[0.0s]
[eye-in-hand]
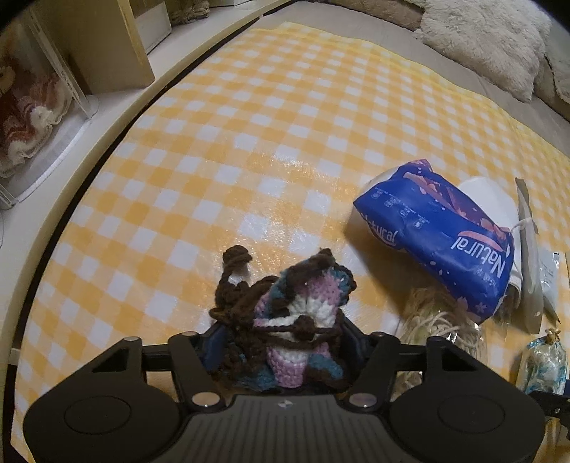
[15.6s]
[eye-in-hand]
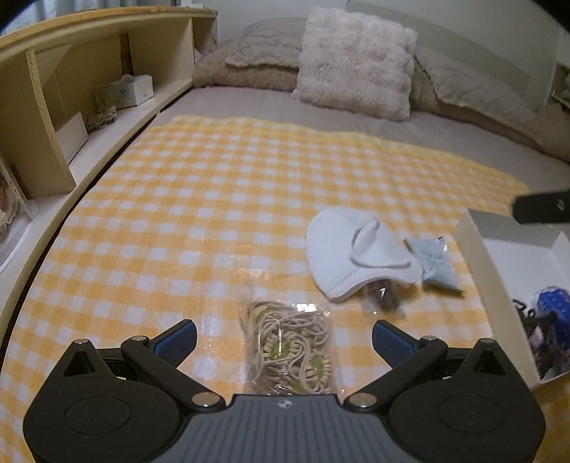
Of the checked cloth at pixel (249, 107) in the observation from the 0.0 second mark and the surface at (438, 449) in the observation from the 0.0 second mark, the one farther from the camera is the checked cloth at pixel (249, 107) in the observation from the 0.0 second mark.
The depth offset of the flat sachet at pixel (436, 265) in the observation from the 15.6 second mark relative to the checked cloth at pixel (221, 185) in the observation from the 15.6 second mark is -66 millimeters.
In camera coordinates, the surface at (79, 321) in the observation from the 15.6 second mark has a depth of 208 millimeters.
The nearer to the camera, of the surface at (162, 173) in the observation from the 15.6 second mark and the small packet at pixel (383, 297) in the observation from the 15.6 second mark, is the small packet at pixel (383, 297) in the observation from the 15.6 second mark.
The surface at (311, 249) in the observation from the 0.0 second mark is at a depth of 187 millimeters.
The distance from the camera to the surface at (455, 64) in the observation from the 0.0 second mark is 398 millimeters.
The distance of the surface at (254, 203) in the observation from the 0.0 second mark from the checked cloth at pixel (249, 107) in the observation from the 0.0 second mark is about 126 millimeters.
